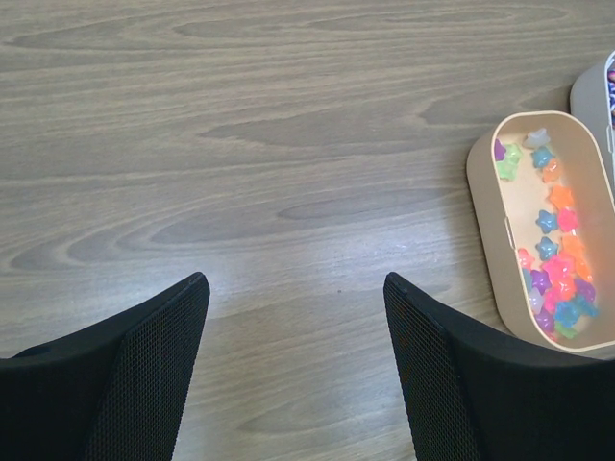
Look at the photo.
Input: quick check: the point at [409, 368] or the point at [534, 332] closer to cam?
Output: point at [409, 368]
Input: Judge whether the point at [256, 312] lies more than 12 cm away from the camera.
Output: Yes.
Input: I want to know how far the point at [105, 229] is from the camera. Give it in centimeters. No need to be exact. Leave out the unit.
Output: 27
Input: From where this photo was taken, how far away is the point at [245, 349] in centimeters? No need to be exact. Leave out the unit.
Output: 27
